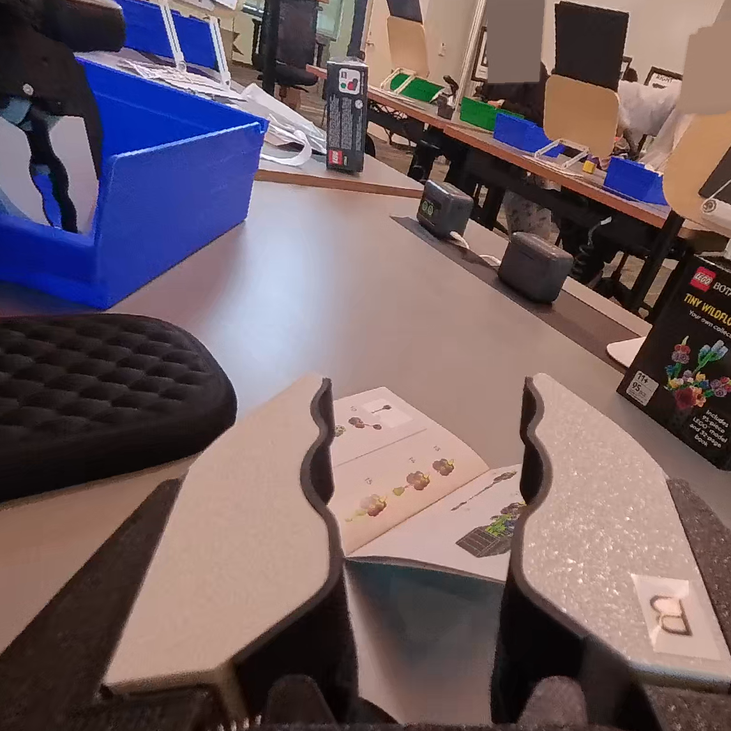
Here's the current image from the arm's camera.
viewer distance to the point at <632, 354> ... 0.528 m
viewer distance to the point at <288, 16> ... 4.228 m
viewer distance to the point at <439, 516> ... 0.242 m
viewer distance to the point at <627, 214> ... 1.750 m
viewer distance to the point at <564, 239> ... 2.140 m
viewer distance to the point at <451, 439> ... 0.324 m
